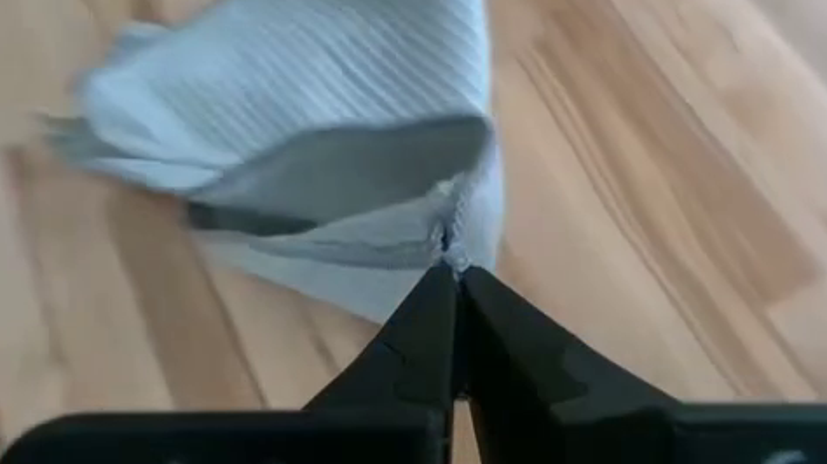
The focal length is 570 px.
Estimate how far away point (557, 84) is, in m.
0.295
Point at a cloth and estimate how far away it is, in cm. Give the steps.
Location: (290, 112)
Edges: (77, 100), (489, 100)
Size in the image = 489 - 77 = 412 px
Actual size ≈ 21.8 cm
Distance from the camera = focal length * actual size / size in the image = 570 * 21.8 / 412 = 30.2 cm
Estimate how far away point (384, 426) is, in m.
0.035
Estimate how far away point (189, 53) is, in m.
0.308
